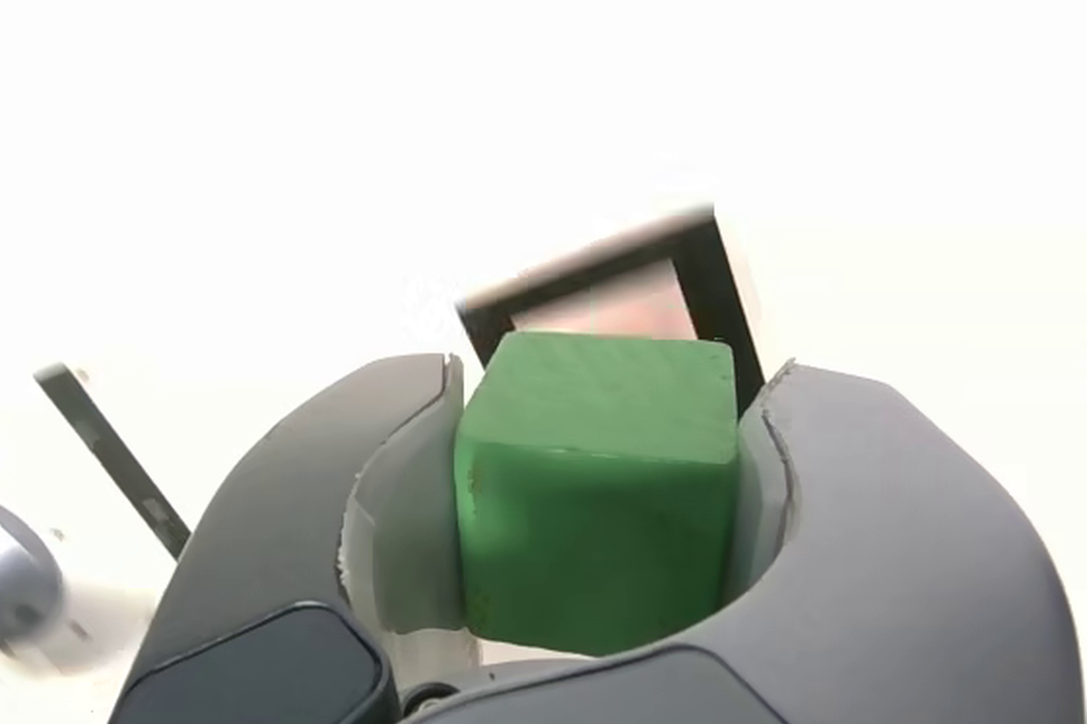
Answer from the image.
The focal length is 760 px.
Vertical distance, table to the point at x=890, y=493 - 7.9 inches
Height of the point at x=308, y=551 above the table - 8.2 inches
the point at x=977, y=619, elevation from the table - 8.5 inches
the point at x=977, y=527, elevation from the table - 8.0 inches
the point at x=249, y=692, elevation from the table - 8.8 inches
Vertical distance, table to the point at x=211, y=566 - 8.3 inches
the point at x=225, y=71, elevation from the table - 0.0 inches
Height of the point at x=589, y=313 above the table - 0.0 inches
